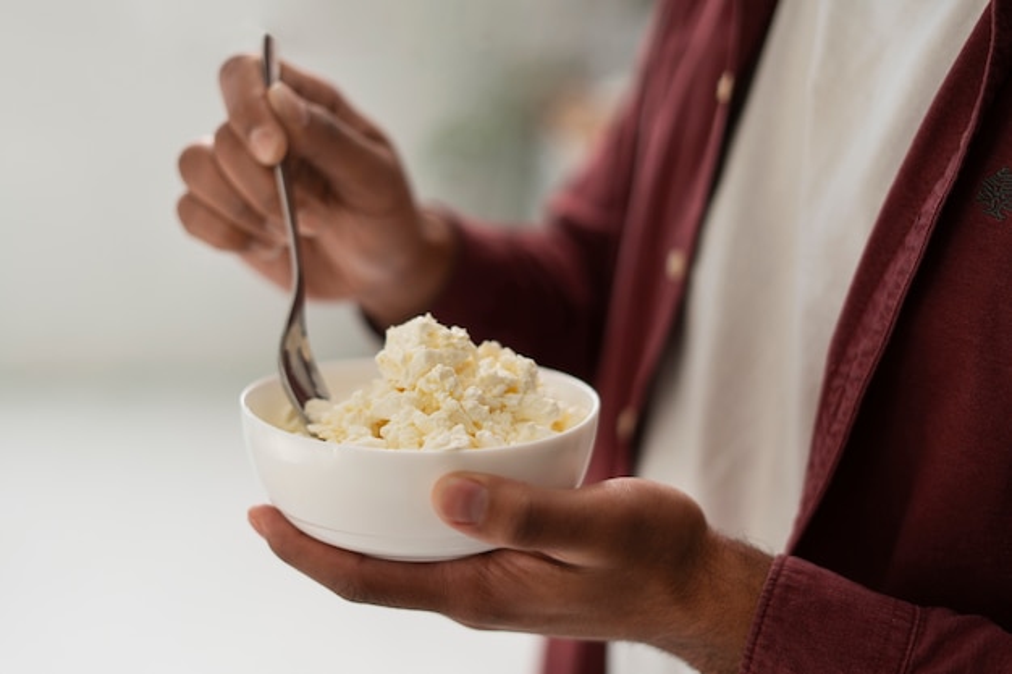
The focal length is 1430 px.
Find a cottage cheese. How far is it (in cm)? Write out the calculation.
Pixel: (445, 395)
Edges: (309, 401), (584, 411)
Size in pixels = √((584 − 309)² + (411 − 401)²) = 275 px
Actual size ≈ 10.5 cm
Depth = focal length × actual size / size in pixels = 1430 × 10.5 / 275 = 54.6 cm
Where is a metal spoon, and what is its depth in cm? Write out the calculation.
Pixel: (293, 332)
Edges: (267, 34), (306, 422)
Size in pixels = √((306 − 267)² + (422 − 34)²) = 390 px
Actual size ≈ 16.3 cm
Depth = focal length × actual size / size in pixels = 1430 × 16.3 / 390 = 59.8 cm
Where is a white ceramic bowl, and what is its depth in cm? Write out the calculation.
Pixel: (393, 476)
Edges: (257, 472), (587, 463)
Size in pixels = √((587 − 257)² + (472 − 463)²) = 330 px
Actual size ≈ 12.0 cm
Depth = focal length × actual size / size in pixels = 1430 × 12.0 / 330 = 52.0 cm
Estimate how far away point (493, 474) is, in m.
0.511
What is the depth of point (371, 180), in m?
0.714
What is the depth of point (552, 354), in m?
0.899
